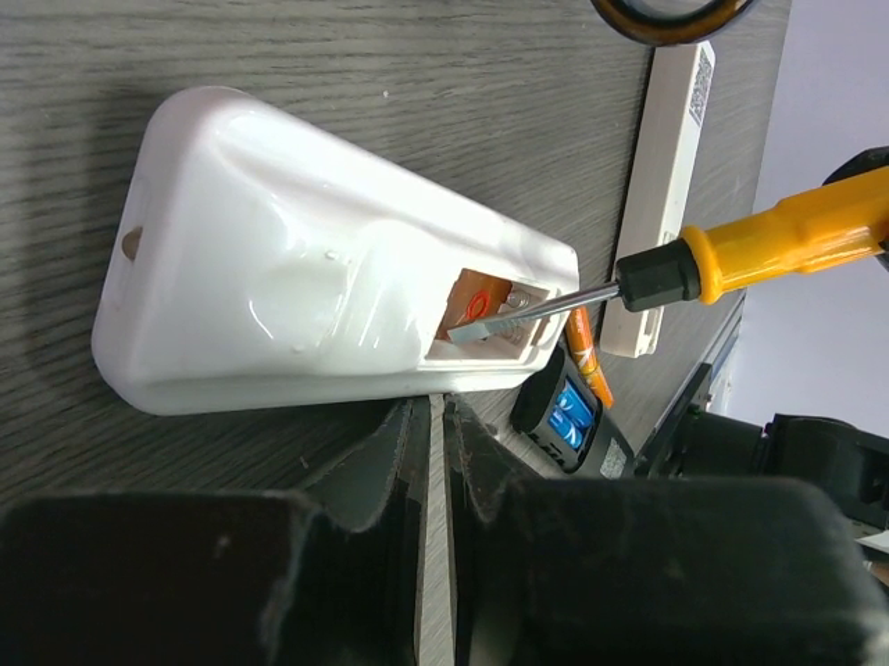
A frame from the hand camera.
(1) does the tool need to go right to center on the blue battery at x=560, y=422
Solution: Yes.
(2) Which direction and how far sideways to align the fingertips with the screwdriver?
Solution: 84 mm right.
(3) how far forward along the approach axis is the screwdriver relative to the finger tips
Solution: 8 mm.
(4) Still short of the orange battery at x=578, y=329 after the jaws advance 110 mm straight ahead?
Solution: No.
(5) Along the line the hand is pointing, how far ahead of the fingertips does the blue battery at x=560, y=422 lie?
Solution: 32 mm.
